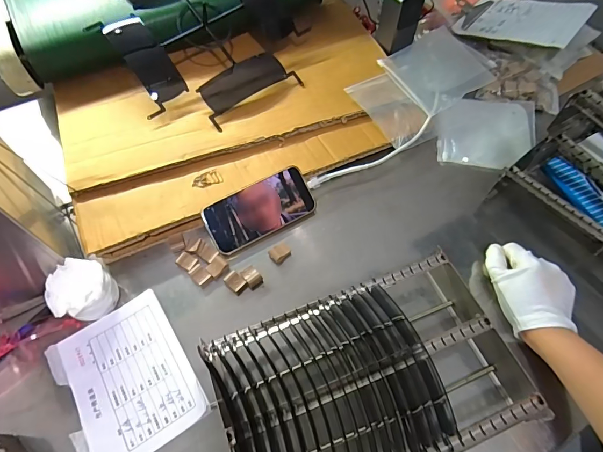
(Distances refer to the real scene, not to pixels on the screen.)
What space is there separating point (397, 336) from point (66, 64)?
665 millimetres

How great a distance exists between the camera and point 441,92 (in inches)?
26.47

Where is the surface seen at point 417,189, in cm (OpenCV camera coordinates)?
(18.0, -5.6, 58.4)

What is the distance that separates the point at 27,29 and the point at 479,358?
810mm

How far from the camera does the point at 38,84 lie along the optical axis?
622 millimetres

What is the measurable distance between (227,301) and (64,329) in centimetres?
20.4

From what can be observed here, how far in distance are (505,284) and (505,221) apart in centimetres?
36.2

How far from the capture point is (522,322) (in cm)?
44.9

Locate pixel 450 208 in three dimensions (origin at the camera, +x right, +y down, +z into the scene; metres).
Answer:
(0.226, -0.026, 0.573)

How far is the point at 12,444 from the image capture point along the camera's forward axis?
0.399 metres

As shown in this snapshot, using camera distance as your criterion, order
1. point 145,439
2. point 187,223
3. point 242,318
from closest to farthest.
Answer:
point 145,439, point 242,318, point 187,223

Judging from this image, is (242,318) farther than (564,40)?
No

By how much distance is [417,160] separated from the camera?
2.042ft

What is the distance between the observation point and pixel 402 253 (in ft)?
1.767

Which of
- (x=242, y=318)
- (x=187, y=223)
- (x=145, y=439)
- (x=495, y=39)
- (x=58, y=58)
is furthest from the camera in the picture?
(x=495, y=39)

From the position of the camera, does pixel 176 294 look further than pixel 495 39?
No

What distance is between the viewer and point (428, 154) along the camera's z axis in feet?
2.075

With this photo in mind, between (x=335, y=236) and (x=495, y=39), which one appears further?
(x=495, y=39)

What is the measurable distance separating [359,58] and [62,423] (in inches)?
28.08

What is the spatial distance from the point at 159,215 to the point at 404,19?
534 millimetres

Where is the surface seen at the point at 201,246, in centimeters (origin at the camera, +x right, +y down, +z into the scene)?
(-14.0, 2.9, 53.0)

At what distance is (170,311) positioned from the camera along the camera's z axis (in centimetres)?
49.0

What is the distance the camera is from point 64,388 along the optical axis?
1.475 feet
